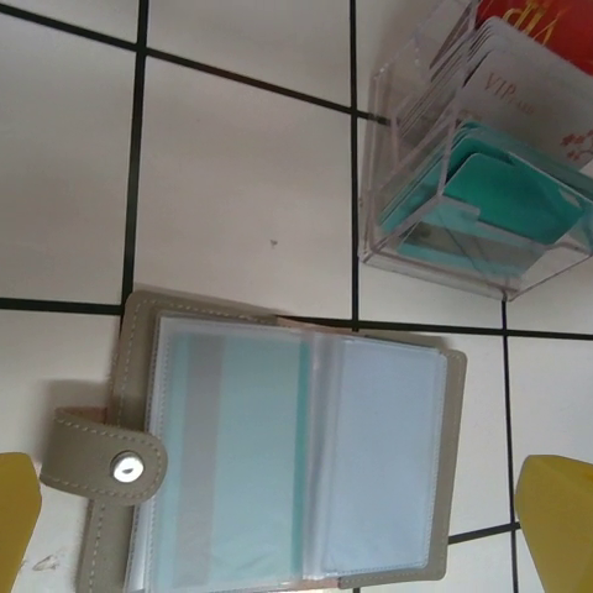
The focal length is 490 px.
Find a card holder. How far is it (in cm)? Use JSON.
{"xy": [285, 457], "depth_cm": 18.4}
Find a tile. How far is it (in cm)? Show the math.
Position in the image: (250, 187)
Edges: (240, 301), (257, 91)
Apparent size = sqrt((257 - 240)^2 + (301 - 91)^2) = 211 px
Actual size: about 8.9 cm
Distance from the camera = focal length * actual size / apparent size = 490 * 8.9 / 211 = 20.7 cm
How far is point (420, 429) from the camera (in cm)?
21.7
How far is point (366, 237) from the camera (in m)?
0.222
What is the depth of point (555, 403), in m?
0.275
